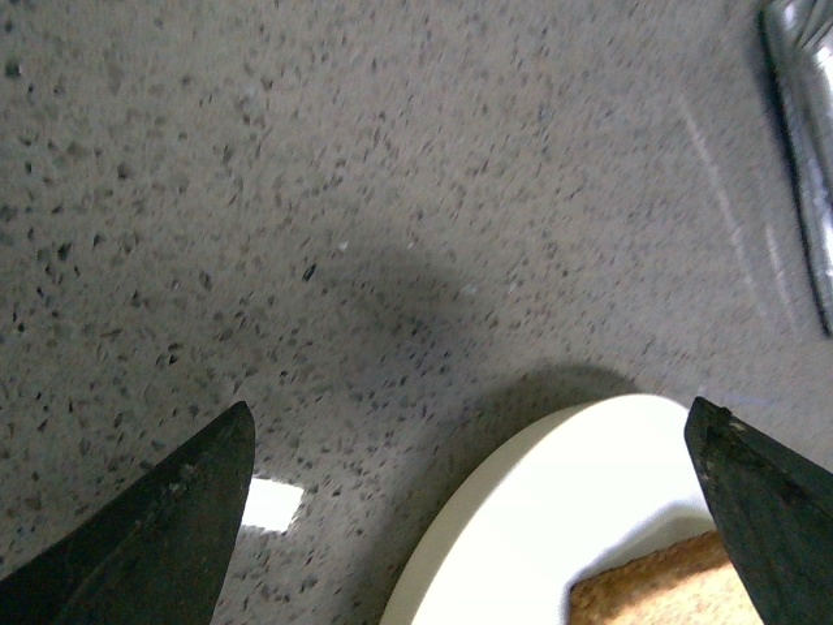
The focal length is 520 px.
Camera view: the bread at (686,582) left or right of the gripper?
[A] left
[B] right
[B] right
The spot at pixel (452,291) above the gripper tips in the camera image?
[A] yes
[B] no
[A] yes
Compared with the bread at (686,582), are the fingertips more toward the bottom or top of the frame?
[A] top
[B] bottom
[A] top
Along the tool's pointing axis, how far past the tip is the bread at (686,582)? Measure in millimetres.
32 millimetres
